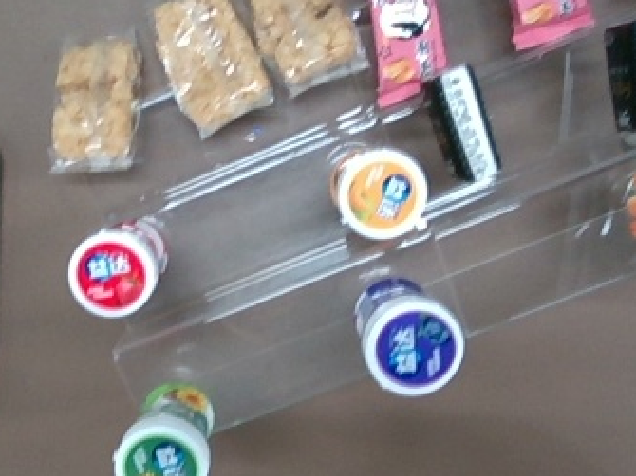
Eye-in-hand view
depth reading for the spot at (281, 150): 61.9cm.
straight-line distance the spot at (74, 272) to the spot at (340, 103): 26.8cm.
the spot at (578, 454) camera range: 67.5cm.
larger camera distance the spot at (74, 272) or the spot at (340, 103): The spot at (340, 103).
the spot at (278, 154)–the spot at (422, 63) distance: 13.9cm.
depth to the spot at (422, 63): 55.7cm.
